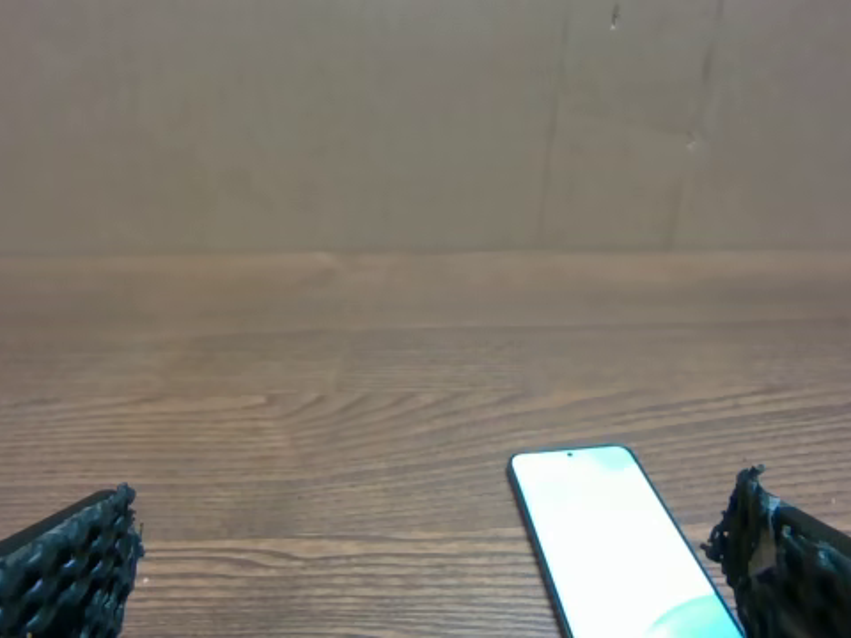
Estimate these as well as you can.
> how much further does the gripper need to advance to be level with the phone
11.2 cm.
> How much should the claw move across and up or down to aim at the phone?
Right 10.1 cm, down 15.4 cm.
